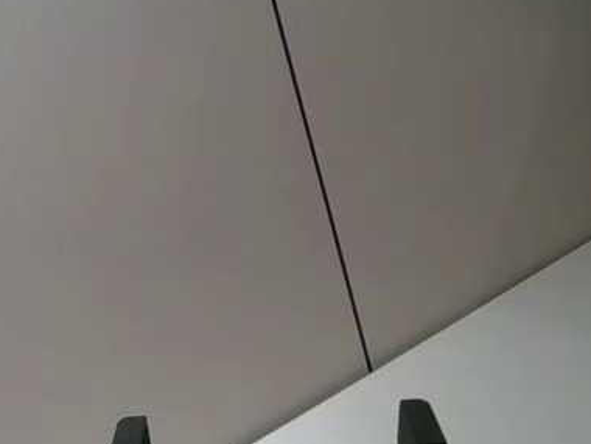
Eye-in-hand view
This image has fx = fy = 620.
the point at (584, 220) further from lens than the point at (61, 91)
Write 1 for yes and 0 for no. 1
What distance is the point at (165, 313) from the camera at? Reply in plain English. Maybe 494 mm.
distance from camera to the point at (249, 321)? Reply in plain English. Approximately 535 mm.
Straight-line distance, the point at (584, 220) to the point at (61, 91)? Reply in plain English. Close to 602 mm.
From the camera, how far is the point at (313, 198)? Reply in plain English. Its depth is about 551 mm.
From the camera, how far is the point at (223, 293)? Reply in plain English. Approximately 518 mm.
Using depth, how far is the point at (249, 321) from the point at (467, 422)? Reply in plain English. About 196 mm.
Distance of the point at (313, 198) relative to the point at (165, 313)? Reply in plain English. About 165 mm, straight-line.
